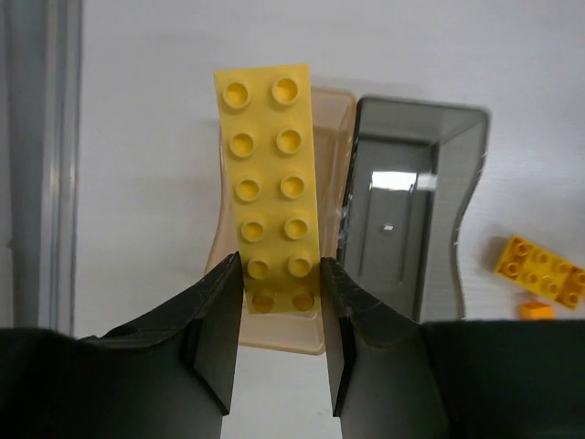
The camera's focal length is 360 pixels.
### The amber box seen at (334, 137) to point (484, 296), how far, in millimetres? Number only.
172

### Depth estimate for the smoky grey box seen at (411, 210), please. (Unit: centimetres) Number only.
28.1

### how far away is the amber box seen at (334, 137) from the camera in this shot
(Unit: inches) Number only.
11.0

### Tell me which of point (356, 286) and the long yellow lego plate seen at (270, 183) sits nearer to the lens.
point (356, 286)

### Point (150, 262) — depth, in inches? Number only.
11.3

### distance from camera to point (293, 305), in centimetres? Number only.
14.4

